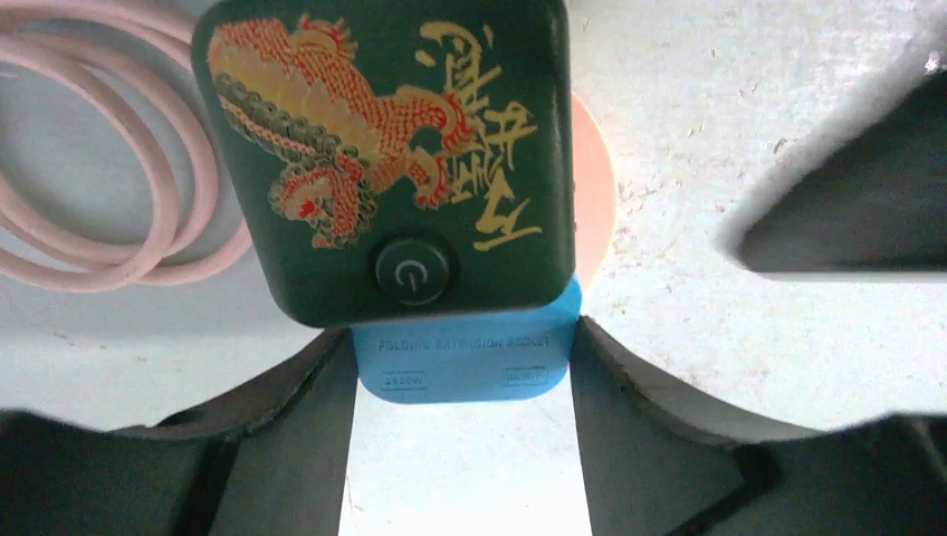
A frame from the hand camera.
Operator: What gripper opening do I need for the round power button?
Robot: 12 mm
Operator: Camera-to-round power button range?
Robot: 79 mm
